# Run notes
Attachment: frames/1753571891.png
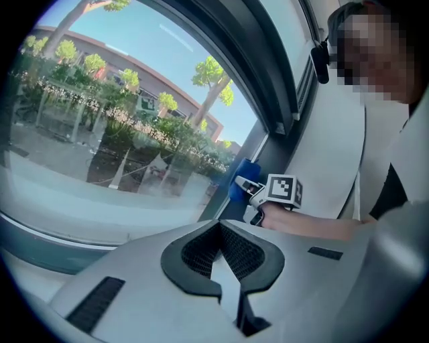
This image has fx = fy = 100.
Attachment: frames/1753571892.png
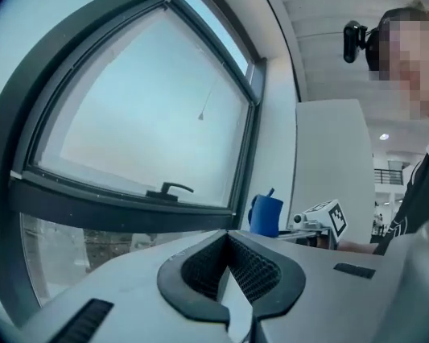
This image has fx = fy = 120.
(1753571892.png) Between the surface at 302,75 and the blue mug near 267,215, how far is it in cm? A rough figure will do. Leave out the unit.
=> 191
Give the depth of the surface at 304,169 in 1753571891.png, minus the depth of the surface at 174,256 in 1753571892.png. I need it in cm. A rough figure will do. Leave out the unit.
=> 24
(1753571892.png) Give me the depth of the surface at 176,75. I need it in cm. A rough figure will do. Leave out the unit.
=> 40
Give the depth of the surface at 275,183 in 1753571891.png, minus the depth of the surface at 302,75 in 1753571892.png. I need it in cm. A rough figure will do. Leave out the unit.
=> -88
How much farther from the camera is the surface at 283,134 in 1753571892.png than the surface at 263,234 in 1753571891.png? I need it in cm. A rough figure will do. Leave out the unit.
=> 62
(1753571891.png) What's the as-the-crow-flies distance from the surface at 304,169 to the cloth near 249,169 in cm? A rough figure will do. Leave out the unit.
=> 21
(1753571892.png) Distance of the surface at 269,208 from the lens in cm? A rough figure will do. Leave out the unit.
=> 16
